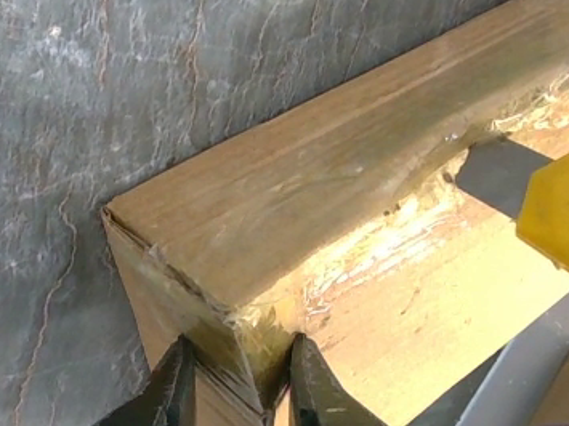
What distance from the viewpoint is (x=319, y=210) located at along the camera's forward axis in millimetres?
132

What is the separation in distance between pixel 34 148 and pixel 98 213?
0.02 metres

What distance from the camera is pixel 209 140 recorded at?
156 mm

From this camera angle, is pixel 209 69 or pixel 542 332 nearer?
pixel 209 69

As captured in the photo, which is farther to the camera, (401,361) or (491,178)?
(401,361)

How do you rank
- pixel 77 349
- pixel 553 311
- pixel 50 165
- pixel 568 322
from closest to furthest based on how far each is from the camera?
pixel 50 165, pixel 77 349, pixel 553 311, pixel 568 322

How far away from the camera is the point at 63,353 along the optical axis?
0.15 m

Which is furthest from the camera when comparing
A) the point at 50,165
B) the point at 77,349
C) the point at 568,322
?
the point at 568,322

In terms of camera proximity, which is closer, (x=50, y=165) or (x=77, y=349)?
(x=50, y=165)

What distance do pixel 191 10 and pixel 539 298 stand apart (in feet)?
0.52

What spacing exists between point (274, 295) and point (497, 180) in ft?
0.21

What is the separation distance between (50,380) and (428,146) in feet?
0.36

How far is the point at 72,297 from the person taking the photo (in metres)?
0.15

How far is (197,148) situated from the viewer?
0.506 ft

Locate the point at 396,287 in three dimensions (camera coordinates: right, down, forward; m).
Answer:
(0.027, 0.018, 0.153)

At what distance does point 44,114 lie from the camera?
12.4cm

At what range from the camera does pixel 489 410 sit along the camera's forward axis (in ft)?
1.30

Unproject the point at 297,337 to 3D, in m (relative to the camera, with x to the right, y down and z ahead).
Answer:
(0.003, 0.026, 0.132)

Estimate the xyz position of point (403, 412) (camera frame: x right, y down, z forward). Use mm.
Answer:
(37, 62, 191)

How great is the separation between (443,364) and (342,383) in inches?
2.01

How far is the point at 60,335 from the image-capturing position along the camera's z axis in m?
0.15

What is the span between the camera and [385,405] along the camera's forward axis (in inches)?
7.14

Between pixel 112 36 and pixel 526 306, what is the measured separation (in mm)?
164
